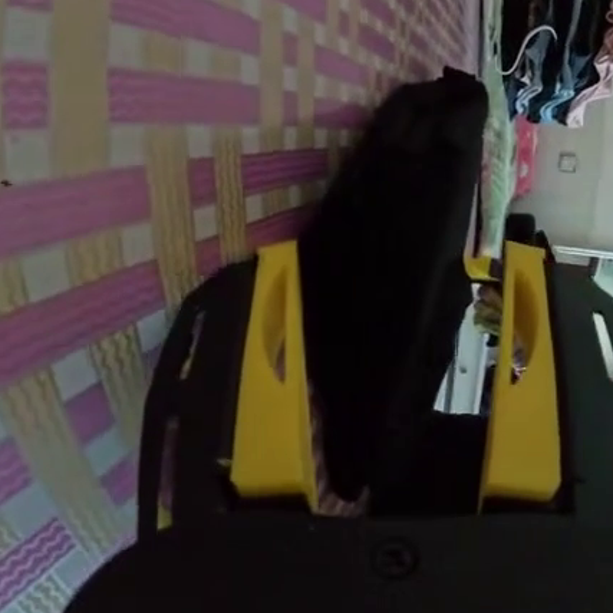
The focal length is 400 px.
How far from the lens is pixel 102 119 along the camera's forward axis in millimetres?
80

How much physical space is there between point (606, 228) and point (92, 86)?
226.8 cm

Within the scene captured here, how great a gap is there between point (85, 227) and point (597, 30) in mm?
932

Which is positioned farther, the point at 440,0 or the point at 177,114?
the point at 440,0

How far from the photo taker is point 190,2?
0.089 metres

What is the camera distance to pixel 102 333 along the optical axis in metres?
0.094

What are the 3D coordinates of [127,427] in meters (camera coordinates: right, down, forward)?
(-0.048, 0.032, 0.103)

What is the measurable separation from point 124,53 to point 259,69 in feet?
0.187

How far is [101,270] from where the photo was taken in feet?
0.296

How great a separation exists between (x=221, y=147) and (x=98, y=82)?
4.7 cm

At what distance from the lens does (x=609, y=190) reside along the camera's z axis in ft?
5.172

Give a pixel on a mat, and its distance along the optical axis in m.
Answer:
(81, 16), 0.066 m

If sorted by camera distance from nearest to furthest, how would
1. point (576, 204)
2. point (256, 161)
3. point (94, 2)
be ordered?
point (94, 2) → point (256, 161) → point (576, 204)

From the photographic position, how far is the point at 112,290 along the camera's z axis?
0.094m

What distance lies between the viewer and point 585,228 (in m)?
1.744

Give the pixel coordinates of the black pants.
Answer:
(389, 259)

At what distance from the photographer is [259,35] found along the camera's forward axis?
0.118m

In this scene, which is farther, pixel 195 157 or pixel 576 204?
pixel 576 204

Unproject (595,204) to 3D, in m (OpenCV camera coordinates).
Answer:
(1.458, -0.496, 1.658)
